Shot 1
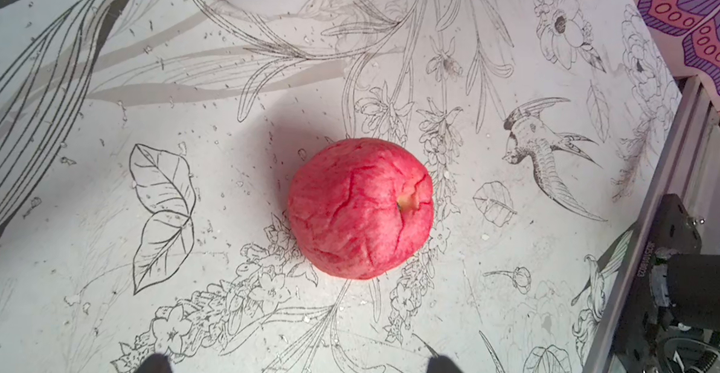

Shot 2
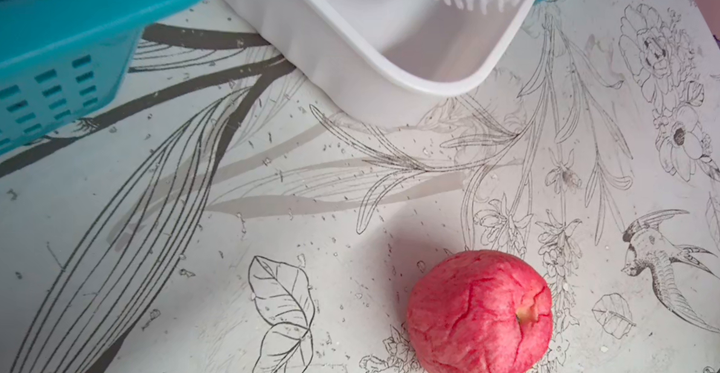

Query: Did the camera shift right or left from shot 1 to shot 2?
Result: Left
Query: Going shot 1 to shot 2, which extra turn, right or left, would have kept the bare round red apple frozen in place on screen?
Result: Right
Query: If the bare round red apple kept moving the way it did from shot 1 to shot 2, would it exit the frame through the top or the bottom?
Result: The bottom
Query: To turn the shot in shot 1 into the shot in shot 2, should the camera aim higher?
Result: Yes
